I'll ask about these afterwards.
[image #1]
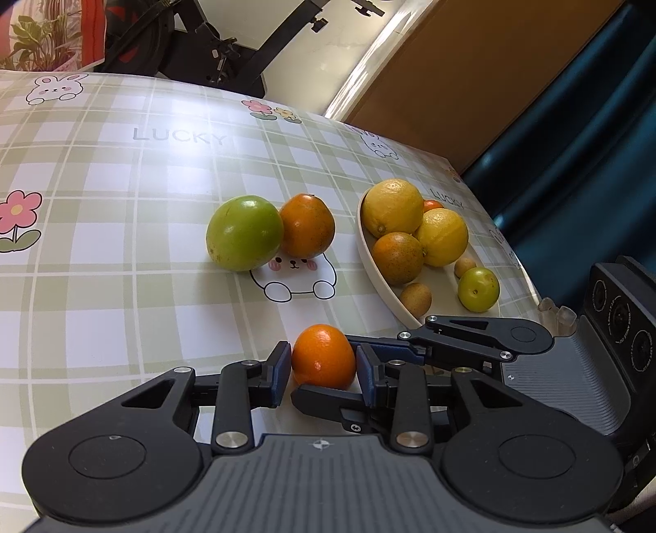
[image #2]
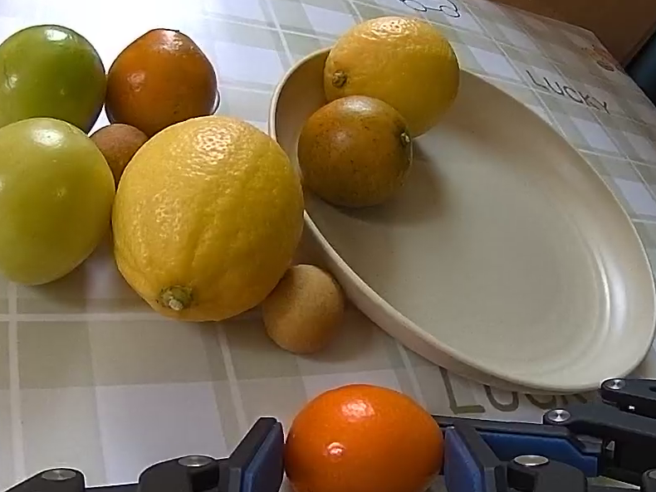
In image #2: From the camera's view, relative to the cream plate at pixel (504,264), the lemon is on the left.
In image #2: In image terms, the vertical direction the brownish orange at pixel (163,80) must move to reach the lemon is down.
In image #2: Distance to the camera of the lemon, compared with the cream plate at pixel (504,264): closer.
